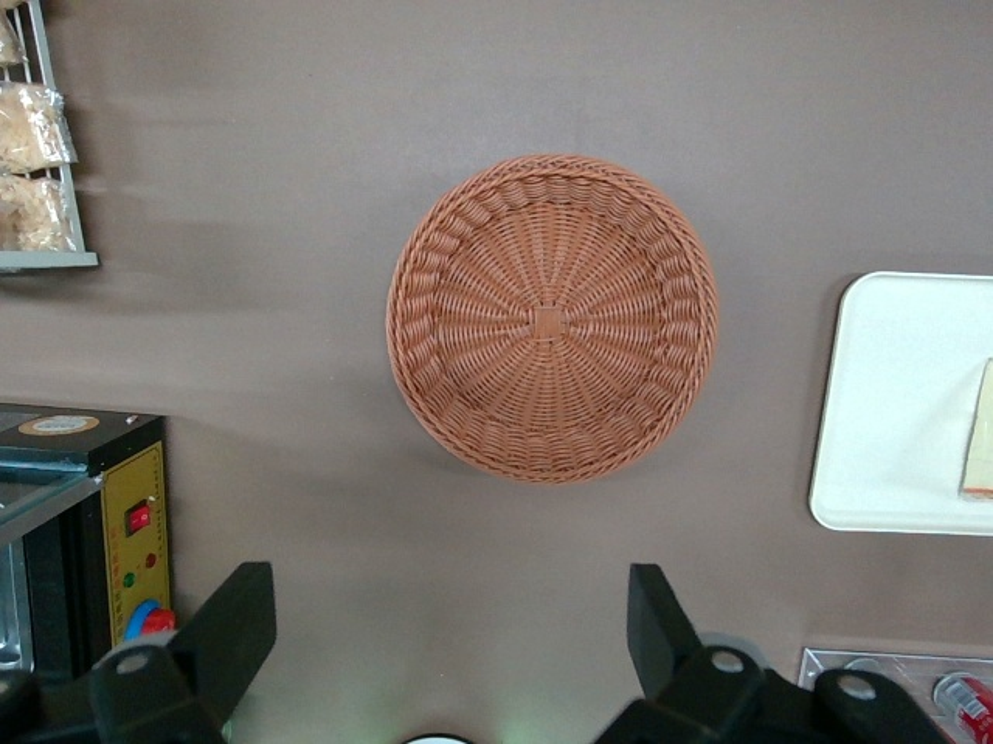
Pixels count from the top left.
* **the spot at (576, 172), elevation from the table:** 6.1 cm.
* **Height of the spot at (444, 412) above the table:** 3.8 cm.
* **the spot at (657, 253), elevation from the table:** 2.6 cm.
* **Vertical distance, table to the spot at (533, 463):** 4.1 cm.
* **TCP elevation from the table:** 43.9 cm.
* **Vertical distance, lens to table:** 58.8 cm.
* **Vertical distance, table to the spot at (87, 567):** 12.9 cm.
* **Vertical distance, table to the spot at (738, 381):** 0.0 cm.
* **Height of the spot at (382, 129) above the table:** 0.0 cm.
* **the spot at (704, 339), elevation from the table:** 5.6 cm.
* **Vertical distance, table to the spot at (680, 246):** 5.4 cm.
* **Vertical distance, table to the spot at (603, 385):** 1.5 cm.
